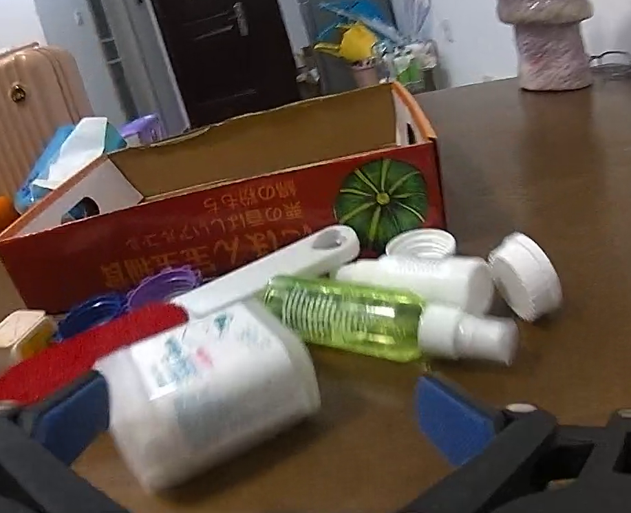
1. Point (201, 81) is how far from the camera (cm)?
It's about 473.7cm away.
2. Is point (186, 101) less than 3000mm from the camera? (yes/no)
No.
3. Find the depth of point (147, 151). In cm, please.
53.7cm.
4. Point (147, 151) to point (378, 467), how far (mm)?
Somewhere around 455mm.
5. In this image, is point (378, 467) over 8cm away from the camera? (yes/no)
Yes.
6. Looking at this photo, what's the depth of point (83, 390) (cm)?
It's about 10.7cm away.
